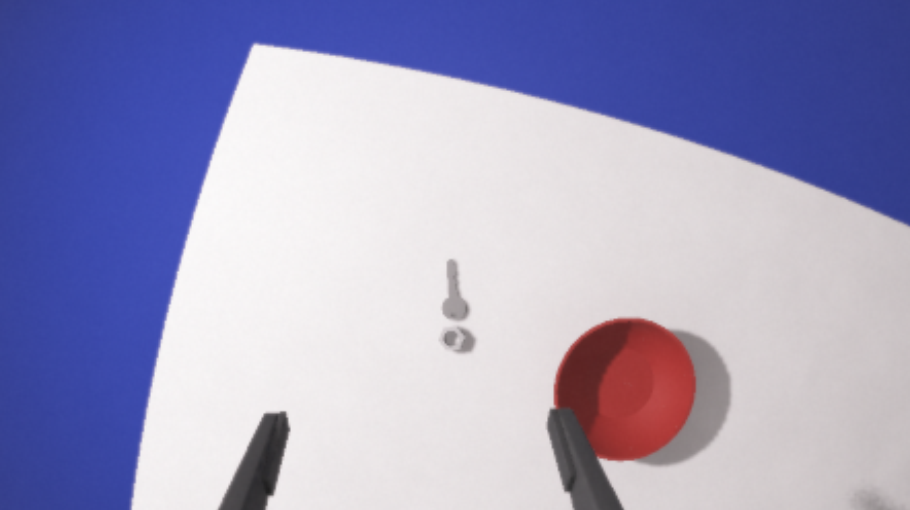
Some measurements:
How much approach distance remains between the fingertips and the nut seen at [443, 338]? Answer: Still 24.0 cm.
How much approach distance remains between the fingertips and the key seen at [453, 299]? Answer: Still 26.0 cm.
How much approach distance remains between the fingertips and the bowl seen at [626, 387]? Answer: Still 19.2 cm.
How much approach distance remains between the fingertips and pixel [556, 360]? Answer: Still 22.0 cm.
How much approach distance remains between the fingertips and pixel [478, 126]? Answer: Still 33.4 cm.
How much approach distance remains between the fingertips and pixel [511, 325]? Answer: Still 24.2 cm.
